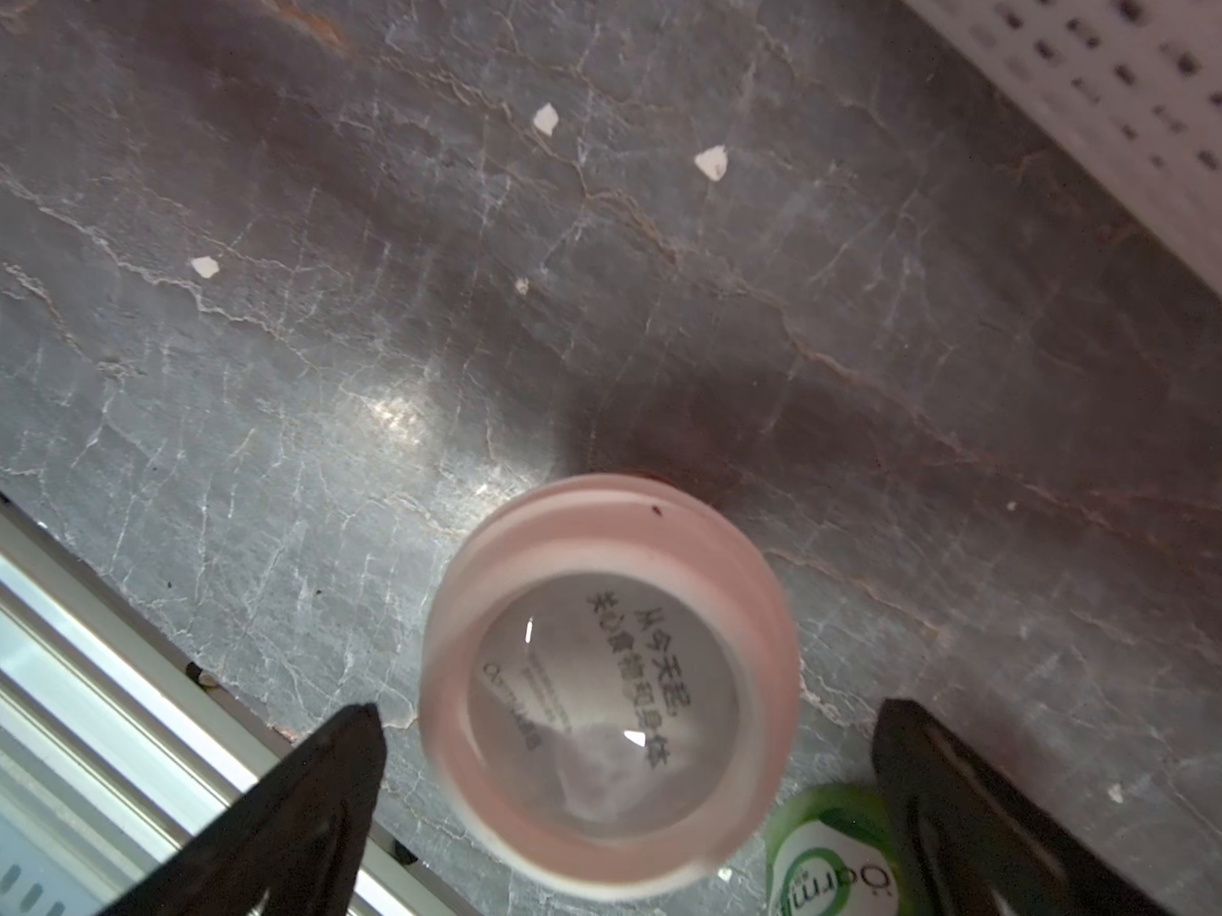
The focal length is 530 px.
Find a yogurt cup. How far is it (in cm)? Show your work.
Position in the image: (611, 685)
Opposite edges: (422, 673), (797, 701)
Apparent span = sqrt((797 - 422)^2 + (701 - 673)^2) = 376 px
Physical span: about 6.6 cm
Distance = focal length * physical span / apparent span = 530 * 6.6 / 376 = 9.3 cm
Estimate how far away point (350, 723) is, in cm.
9.0
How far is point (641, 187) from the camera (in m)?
0.150
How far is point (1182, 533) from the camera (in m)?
0.151
